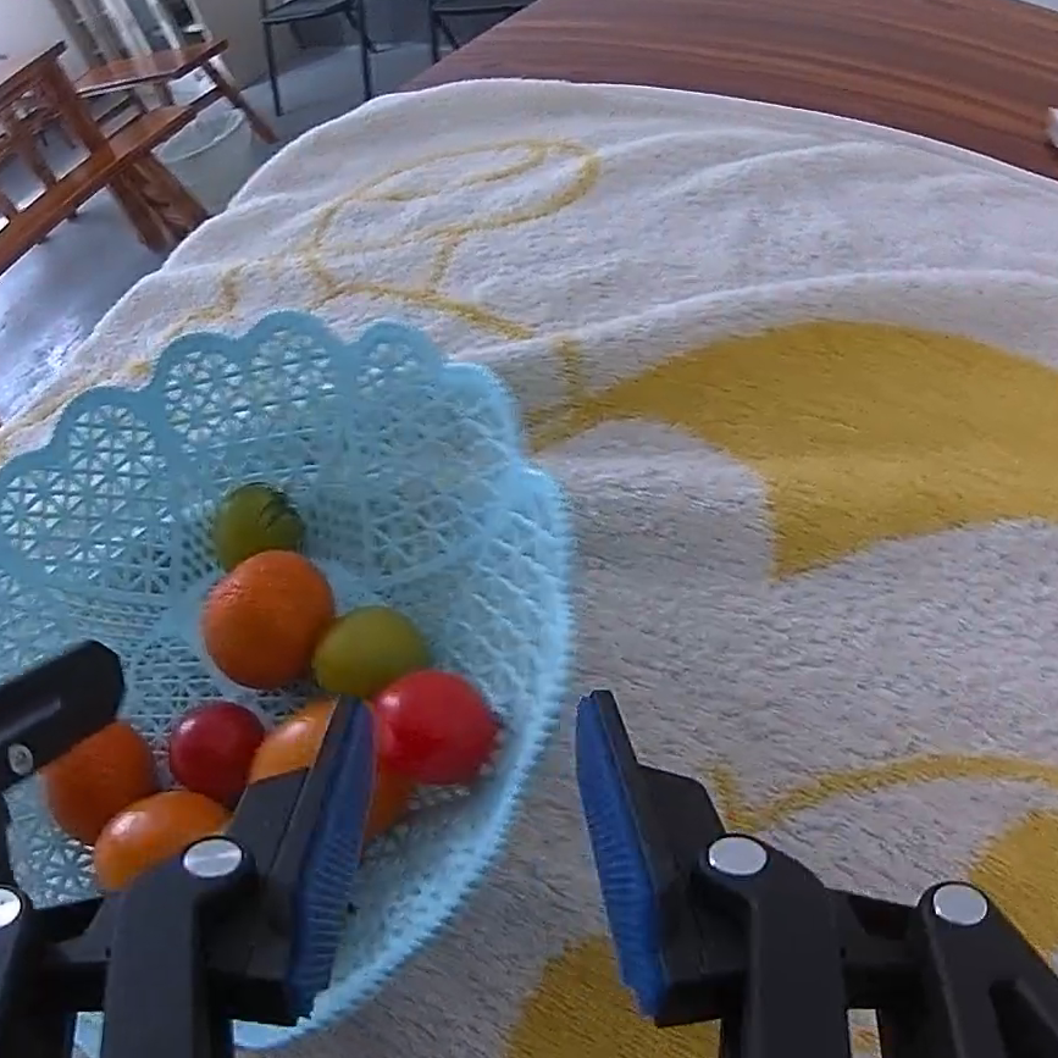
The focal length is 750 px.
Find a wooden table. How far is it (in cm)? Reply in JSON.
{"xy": [788, 23], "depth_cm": 40.2}
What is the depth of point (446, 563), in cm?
20.7
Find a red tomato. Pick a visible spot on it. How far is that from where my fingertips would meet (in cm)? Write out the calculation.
Where the fingertips would meet: at (481, 729), depth ≈ 12.9 cm
Red tomato: at (436, 727), depth ≈ 15.0 cm
Ahead = object depth − fingertip depth = 15.0 − 12.9 = 2.1 cm
Right of the fingertips ≈ -0.9 cm
Down from the fingertips ≈ 0.6 cm
Distance = √(ahead² + right² + down²) = √(2.1² + (-0.9)² + 0.6²) = 2.4 cm
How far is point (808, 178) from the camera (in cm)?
28.5
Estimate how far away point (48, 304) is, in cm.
216.0
